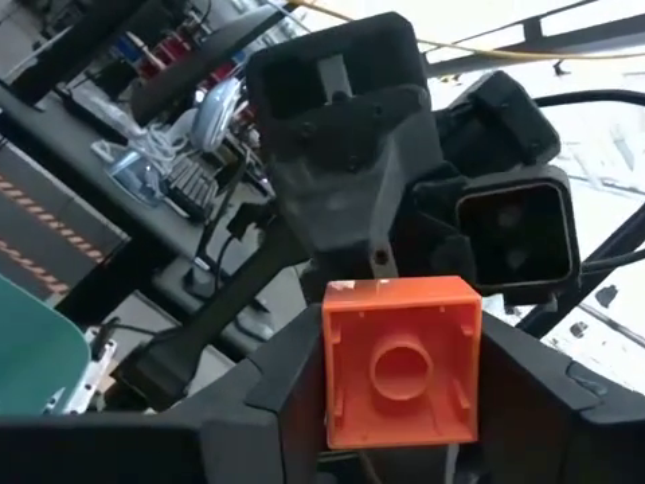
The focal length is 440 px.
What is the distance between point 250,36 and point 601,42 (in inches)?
53.13

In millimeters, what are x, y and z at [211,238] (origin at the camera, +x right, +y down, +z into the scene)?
(-295, -9, 1199)

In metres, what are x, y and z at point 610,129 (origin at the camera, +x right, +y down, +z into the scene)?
(2.153, -0.840, 3.073)

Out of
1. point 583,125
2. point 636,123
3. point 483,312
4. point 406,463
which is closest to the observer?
point 483,312

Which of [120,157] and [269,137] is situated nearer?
[269,137]

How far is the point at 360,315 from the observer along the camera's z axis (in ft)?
0.29

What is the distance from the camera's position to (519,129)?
0.709 feet

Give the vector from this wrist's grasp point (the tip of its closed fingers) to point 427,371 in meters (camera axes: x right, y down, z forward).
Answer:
(0.003, 0.006, -0.021)

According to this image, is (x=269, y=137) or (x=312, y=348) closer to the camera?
(x=312, y=348)

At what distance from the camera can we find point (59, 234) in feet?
8.30

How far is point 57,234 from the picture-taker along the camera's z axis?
2521 mm

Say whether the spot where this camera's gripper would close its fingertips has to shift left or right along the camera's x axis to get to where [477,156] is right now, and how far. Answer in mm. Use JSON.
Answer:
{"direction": "right", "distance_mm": 63}

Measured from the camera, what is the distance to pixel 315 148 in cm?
14.3

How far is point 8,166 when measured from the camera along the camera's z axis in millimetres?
2692

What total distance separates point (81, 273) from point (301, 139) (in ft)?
8.52

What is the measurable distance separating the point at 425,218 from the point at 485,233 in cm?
3.0

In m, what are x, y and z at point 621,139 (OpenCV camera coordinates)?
(2.194, -0.756, 3.011)

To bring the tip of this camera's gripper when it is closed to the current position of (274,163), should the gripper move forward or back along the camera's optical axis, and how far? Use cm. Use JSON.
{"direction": "forward", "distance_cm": 3.7}

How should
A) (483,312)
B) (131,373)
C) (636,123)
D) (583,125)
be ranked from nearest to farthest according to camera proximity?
(483,312)
(131,373)
(636,123)
(583,125)

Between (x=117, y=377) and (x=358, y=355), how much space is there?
1.855 ft

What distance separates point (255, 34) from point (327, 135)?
861 mm

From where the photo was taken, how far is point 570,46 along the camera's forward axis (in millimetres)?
1658

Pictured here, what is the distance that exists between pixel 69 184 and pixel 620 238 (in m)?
0.97

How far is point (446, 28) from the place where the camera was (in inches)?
95.97

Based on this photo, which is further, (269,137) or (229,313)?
(229,313)

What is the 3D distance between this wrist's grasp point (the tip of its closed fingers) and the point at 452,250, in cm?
7.7

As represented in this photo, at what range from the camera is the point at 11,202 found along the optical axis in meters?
2.44
